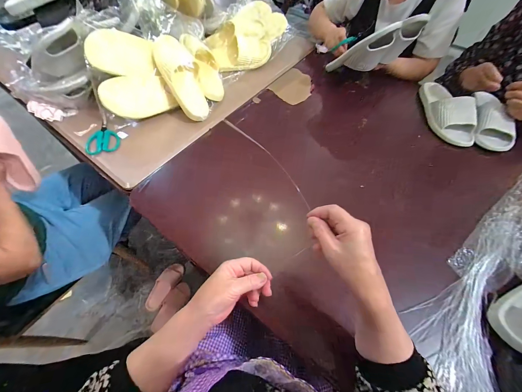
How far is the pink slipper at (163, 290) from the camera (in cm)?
114.2
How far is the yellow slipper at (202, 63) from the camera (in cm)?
71.2
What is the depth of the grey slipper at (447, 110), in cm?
71.1
